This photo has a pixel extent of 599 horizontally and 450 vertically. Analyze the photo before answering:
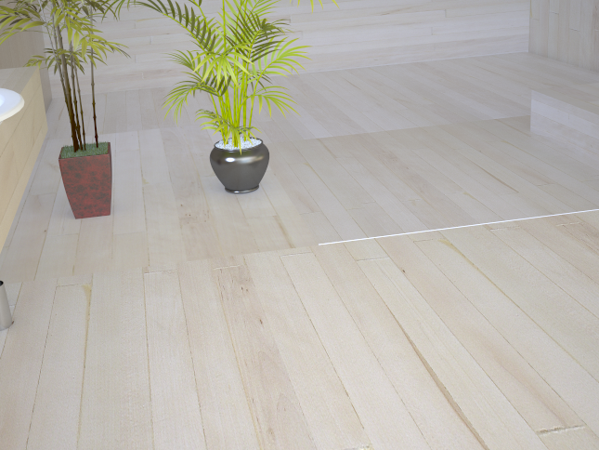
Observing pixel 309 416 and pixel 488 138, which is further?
pixel 488 138

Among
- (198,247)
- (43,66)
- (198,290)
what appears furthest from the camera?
(43,66)

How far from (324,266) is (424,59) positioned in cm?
552

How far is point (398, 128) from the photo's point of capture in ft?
18.0

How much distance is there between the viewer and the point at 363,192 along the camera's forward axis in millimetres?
4273

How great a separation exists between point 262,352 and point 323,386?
24 cm

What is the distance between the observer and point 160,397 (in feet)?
6.69

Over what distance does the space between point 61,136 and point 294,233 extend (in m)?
3.35

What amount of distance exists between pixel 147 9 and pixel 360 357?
5702 mm

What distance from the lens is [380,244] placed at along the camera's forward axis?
2.90 meters

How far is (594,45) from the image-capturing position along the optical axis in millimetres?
6910

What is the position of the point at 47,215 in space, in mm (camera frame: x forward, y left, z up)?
(3389, 1052, 40)

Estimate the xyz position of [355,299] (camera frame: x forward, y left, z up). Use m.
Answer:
(2.50, -0.17, -0.22)

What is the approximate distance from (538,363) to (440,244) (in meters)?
0.82

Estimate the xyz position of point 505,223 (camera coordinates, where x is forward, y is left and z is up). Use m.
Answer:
(3.03, -0.75, 0.01)

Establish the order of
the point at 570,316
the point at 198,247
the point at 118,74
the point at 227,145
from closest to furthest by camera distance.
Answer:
the point at 570,316 < the point at 198,247 < the point at 227,145 < the point at 118,74

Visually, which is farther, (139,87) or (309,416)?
(139,87)

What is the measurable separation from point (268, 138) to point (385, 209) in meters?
1.62

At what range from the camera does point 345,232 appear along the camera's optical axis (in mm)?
3754

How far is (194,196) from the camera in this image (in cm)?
352

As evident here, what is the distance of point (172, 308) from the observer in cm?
251

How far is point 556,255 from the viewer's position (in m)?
2.74
